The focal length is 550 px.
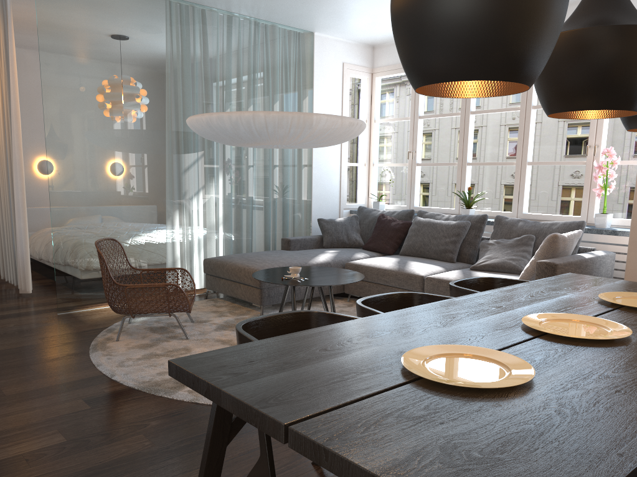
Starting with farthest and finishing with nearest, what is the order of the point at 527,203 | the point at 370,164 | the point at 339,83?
the point at 527,203 > the point at 370,164 > the point at 339,83

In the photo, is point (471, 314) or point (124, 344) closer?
point (471, 314)

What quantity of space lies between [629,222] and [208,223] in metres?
3.89

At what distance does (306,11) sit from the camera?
5538mm

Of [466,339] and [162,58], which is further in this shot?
[162,58]

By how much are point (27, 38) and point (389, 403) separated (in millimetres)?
7222

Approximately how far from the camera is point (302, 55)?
6.22m

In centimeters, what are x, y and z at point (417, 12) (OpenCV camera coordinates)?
(22, -50, 126)

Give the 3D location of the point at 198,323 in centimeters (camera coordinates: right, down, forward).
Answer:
(-99, 69, 448)

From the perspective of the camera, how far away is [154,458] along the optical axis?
7.51ft

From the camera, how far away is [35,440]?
2432 millimetres

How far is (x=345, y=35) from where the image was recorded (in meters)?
6.41

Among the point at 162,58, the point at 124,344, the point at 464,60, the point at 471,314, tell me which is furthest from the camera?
the point at 162,58

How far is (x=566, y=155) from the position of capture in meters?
57.5

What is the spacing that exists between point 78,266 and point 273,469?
12.1 ft

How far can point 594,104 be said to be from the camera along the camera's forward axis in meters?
1.72

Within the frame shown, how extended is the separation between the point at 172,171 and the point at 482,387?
448 centimetres

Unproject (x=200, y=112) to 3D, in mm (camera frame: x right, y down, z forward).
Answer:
(-1143, -1222, 5456)

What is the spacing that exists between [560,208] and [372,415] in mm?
62136

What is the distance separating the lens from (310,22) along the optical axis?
593cm

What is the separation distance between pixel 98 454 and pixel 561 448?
1.98 meters

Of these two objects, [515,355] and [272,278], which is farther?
[272,278]

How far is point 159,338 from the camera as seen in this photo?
403 cm
